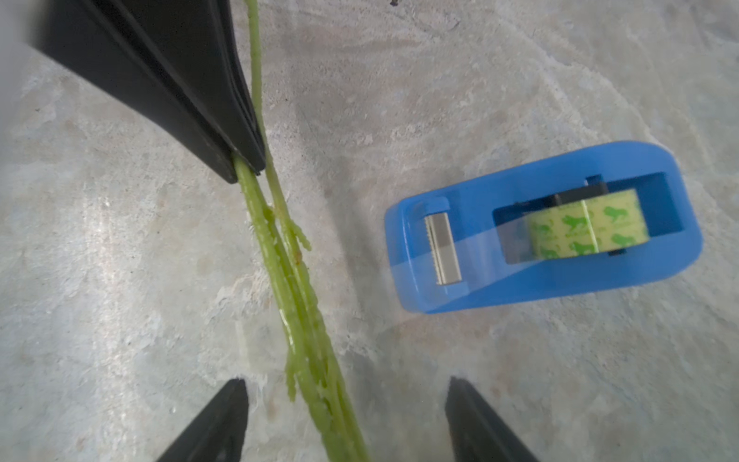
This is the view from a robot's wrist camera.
Prompt: Of the spot at pixel (x=577, y=359) and the spot at pixel (x=424, y=231), is the latter farther from the camera?
Response: nope

Prompt: Of the spot at pixel (x=490, y=156) and the spot at pixel (x=112, y=357), is the latter farther from the camera?
Response: nope

Prompt: Of the spot at pixel (x=372, y=448) and the spot at pixel (x=608, y=270), is the latter farther from the camera?
Response: nope

Prompt: How far does the camera sit from the spot at pixel (x=369, y=375)? Roughly is fine. Answer in a sentence.
Response: The distance from the camera to the spot at pixel (x=369, y=375) comes out to 0.15 metres.

Prompt: In the actual world, the spot at pixel (x=490, y=156) is how far from the spot at pixel (x=372, y=448)? Roughly is fine. Answer in a sentence.
Response: The distance of the spot at pixel (x=490, y=156) from the spot at pixel (x=372, y=448) is about 0.15 metres.

Prompt: In the actual world, the spot at pixel (x=424, y=231) is how far from the spot at pixel (x=577, y=359)? Roughly is fine. Answer in a sentence.
Response: The actual distance between the spot at pixel (x=424, y=231) and the spot at pixel (x=577, y=359) is close to 0.11 metres.

